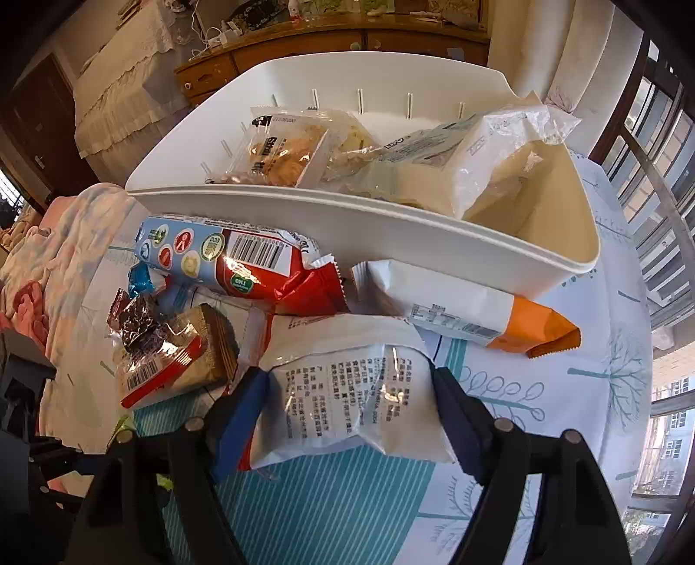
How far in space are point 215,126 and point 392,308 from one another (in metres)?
0.254

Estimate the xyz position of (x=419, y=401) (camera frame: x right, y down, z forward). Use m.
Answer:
(0.028, 0.040, 0.098)

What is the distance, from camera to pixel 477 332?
0.129 meters

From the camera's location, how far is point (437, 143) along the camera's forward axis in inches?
5.82

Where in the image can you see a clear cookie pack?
[277,147]

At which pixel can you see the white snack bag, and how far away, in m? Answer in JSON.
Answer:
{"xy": [348, 391], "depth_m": 0.098}

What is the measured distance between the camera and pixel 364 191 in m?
0.171

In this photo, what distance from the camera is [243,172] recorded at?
179mm

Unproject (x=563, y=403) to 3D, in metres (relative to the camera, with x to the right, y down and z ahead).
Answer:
(0.148, 0.072, 0.129)

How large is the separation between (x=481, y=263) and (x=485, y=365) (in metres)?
0.078

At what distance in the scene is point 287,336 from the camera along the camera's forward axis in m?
0.121

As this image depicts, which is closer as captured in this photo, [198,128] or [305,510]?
[305,510]

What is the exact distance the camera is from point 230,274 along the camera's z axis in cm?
12.6

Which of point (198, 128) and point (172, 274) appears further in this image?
point (198, 128)

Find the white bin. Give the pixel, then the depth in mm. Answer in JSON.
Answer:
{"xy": [391, 226], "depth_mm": 103}

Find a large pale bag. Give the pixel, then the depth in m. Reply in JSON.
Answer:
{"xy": [469, 160], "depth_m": 0.104}

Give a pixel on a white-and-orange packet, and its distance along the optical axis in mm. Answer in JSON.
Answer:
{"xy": [469, 313], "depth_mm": 120}

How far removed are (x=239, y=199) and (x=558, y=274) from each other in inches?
5.89

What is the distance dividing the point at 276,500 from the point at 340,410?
10.1cm

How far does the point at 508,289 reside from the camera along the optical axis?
11.3 cm

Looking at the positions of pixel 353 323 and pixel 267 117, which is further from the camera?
pixel 267 117

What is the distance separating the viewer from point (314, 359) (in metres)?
0.107
